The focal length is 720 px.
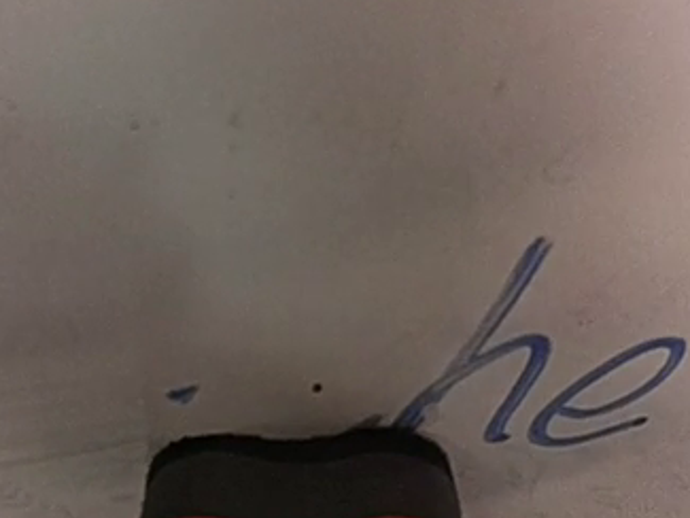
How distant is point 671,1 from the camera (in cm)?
4.8

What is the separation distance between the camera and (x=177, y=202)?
0.06 meters

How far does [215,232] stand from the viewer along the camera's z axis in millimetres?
60

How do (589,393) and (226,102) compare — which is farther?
(589,393)

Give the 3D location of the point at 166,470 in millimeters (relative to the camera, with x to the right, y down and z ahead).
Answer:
(-20, 24, 79)

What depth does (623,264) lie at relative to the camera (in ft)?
0.23

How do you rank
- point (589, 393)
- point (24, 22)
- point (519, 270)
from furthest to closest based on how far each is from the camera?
point (589, 393), point (519, 270), point (24, 22)

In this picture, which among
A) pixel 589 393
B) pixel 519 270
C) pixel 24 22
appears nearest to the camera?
pixel 24 22

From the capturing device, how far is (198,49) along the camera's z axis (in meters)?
0.05

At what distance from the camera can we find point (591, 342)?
80mm

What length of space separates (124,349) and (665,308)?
2.33 inches

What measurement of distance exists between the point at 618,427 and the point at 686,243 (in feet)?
0.13

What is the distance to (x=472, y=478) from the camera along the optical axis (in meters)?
0.10

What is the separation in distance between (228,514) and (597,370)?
4.7 cm

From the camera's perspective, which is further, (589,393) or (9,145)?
(589,393)

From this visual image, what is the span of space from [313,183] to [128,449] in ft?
0.15

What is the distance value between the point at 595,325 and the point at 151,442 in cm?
5.3

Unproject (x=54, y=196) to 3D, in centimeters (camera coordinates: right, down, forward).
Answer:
(-2.3, -0.5, 5.5)

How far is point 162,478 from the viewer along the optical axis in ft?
0.25

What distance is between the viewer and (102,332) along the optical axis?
67 millimetres

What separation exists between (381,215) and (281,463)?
3.4 cm

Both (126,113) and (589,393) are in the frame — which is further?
(589,393)

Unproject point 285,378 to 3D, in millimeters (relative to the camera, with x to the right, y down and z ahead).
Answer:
(-6, 13, 75)
